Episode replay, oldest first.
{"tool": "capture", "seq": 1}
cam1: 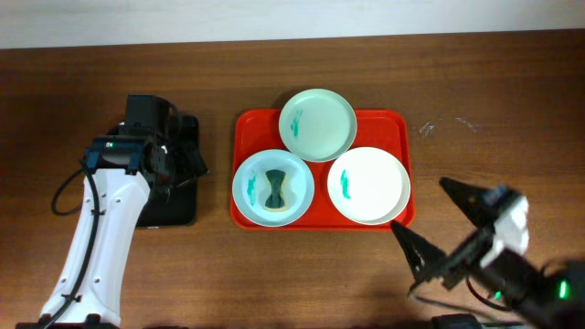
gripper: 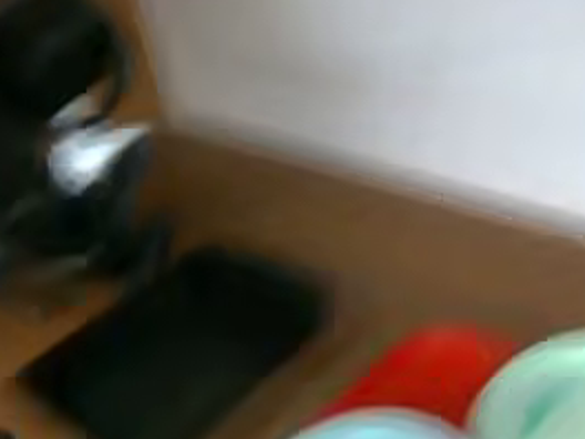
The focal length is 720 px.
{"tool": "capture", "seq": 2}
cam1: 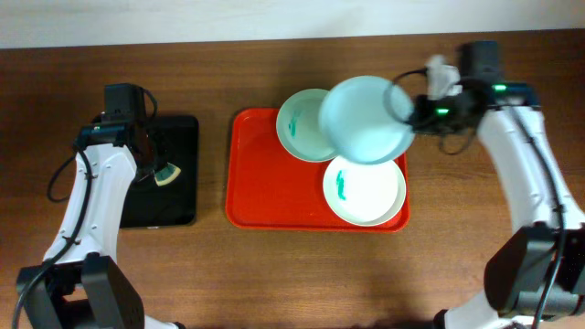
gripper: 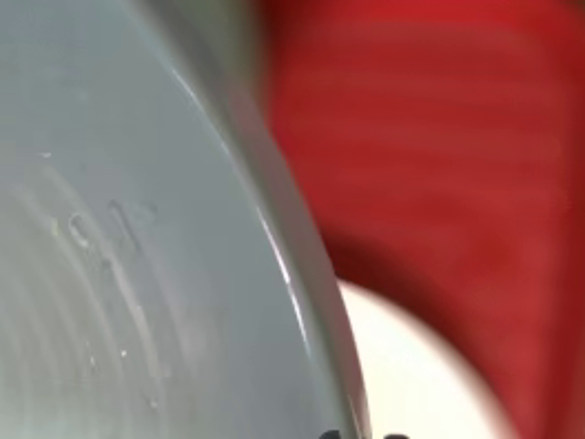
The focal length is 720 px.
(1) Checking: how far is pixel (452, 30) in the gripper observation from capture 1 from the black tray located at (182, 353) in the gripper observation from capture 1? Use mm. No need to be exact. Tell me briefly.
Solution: It comes to 439 mm.
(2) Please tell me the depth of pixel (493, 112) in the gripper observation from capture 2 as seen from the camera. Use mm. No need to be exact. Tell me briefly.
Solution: Approximately 240 mm.
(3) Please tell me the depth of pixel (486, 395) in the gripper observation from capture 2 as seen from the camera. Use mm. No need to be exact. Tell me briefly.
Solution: Around 238 mm.
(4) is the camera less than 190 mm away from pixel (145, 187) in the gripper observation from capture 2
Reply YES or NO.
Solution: YES
